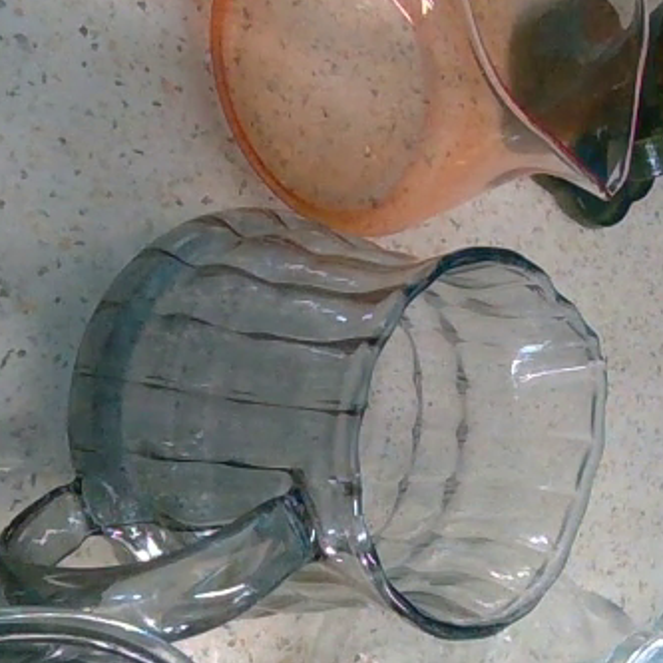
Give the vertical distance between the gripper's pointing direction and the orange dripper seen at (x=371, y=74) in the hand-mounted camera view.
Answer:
Up by 3.1 cm.
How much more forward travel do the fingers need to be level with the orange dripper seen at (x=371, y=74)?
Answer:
20.6 cm.
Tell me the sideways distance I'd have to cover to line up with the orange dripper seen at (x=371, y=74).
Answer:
Right by 2.6 cm.
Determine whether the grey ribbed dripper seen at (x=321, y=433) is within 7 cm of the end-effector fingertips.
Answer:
Yes.
